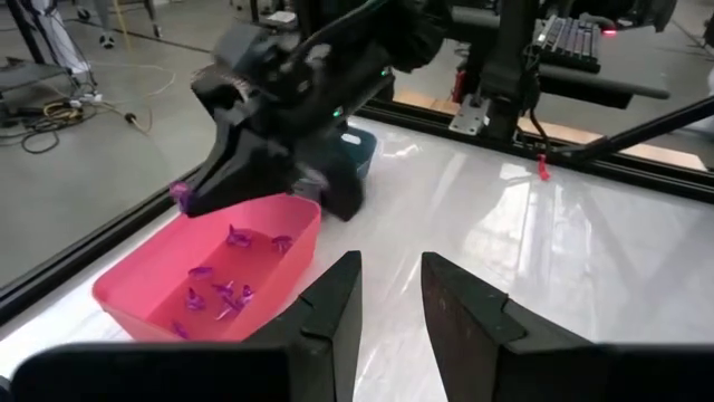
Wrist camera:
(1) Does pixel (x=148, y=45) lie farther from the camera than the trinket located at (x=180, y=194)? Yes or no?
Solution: yes
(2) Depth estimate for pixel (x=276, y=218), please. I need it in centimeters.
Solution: 41.5 centimeters
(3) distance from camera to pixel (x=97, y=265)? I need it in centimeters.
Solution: 38.6 centimeters
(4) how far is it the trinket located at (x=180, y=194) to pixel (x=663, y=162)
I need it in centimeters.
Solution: 72.7 centimeters
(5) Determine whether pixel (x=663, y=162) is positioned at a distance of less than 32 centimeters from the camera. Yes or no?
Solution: no
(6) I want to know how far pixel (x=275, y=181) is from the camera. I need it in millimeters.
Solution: 283 millimeters
